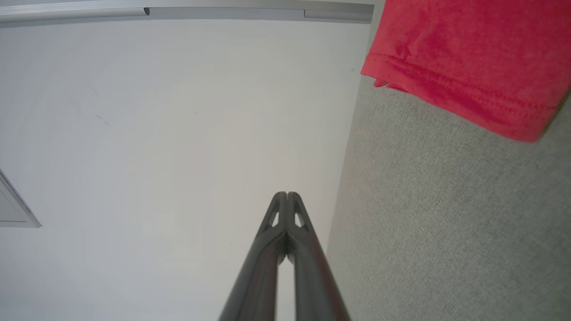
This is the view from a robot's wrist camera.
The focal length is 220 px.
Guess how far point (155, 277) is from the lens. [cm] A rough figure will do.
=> 80 centimeters
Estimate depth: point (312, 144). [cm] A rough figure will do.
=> 60 centimeters
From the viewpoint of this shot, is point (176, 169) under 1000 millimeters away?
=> yes
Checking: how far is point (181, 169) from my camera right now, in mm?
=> 628 millimeters
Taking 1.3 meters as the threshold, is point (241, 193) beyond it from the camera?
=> no
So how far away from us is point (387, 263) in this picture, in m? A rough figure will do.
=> 0.25 meters
